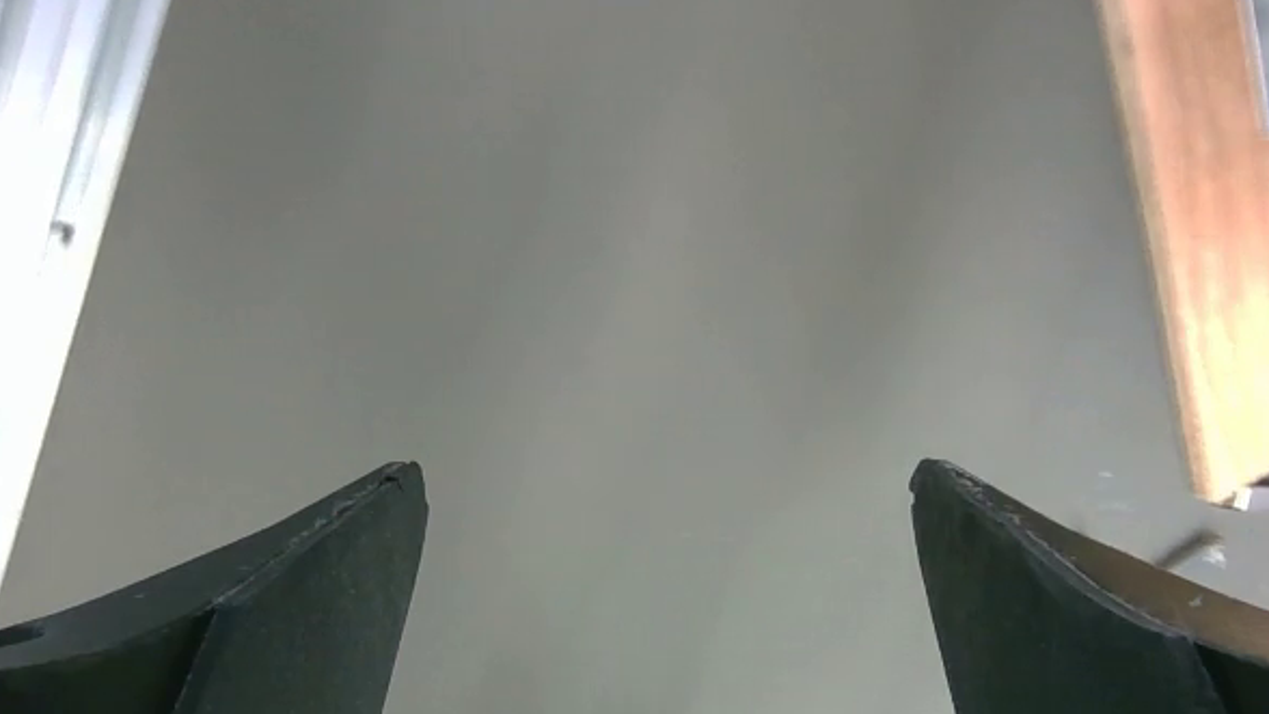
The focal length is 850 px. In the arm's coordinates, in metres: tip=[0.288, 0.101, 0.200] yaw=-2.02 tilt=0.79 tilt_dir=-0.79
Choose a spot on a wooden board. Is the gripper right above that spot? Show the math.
Wooden board: at (1242, 206)
Spot straight below the gripper: (521, 362)
Offset right in the picture ≈ 0.342 m
Offset up in the picture ≈ 0.062 m
Picture right, in the arm's axes = (cos(yaw), sin(yaw)) = (cos(-2.02), sin(-2.02)) = (-0.434, -0.901)
Picture up, in the arm's axes = (-sin(yaw), cos(yaw)) = (0.901, -0.434)
Move = offset right × picture right + offset up × picture up = 0.342 × (-0.434, -0.901) + 0.062 × (0.901, -0.434) = (-0.093, -0.335) m
Goal = tip + move = (0.288, 0.101) + (-0.093, -0.335) = (0.195, -0.234) m
Length of the move = √((-0.093)² + (-0.335)²) = 0.348 m
Lined up (within 0.02 m)? 0.348 ≥ 0.02, so no
